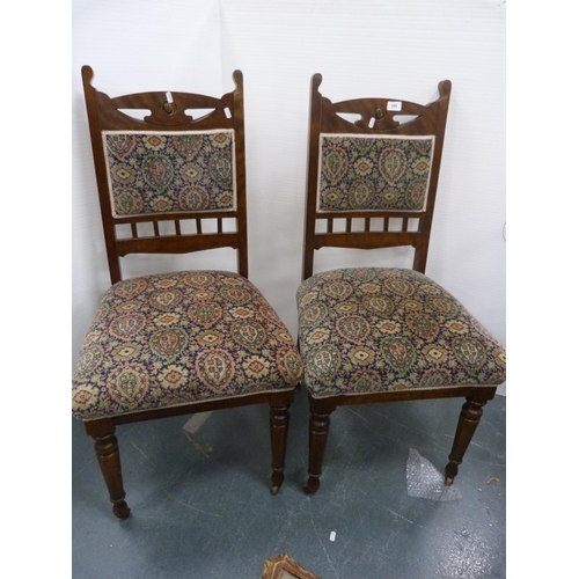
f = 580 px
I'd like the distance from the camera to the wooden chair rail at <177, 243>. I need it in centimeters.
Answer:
147.4 centimeters
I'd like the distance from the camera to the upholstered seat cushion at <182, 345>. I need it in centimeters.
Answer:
119.5 centimeters
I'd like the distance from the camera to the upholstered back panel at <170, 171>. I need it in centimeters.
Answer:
138.8 centimeters
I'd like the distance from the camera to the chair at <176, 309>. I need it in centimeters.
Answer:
128.3 centimeters
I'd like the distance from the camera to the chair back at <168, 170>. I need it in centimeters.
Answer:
138.5 centimeters
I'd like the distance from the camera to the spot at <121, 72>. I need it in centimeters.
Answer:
140.5 centimeters
